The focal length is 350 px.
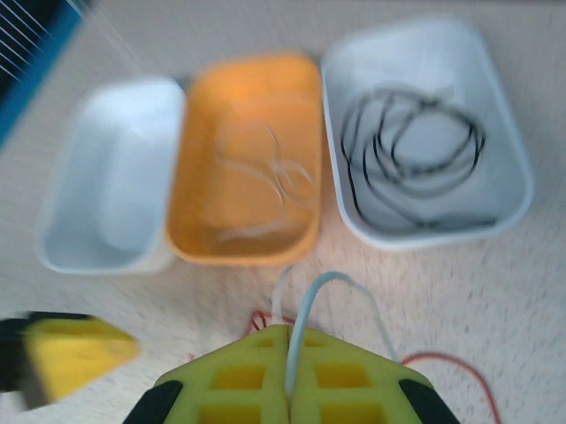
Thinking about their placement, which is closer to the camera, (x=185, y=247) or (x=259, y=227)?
(x=185, y=247)

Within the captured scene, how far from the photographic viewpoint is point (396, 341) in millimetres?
325

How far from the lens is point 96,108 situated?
45.9cm

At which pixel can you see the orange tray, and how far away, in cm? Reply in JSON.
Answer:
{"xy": [203, 235], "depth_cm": 40.5}

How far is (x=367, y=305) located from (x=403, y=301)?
0.114 feet

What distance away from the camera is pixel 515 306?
31.1 centimetres

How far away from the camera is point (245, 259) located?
1.043 feet

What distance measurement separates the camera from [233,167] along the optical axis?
432 mm

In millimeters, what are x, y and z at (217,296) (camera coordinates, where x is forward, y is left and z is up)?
(383, 73, -89)

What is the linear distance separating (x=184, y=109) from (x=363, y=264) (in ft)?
0.87

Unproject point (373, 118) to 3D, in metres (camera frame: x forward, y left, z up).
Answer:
(0.408, -0.105, 0.114)

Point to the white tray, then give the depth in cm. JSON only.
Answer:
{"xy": [508, 132], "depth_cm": 30.4}

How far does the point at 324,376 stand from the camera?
71mm

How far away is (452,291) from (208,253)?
25.6 cm

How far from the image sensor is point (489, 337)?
30.7 centimetres

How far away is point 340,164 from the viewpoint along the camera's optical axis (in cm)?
36.1

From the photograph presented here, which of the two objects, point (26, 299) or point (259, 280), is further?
point (26, 299)

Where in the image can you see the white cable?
(305, 305)

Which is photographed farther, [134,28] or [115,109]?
[134,28]

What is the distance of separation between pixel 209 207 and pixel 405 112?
25.7 cm
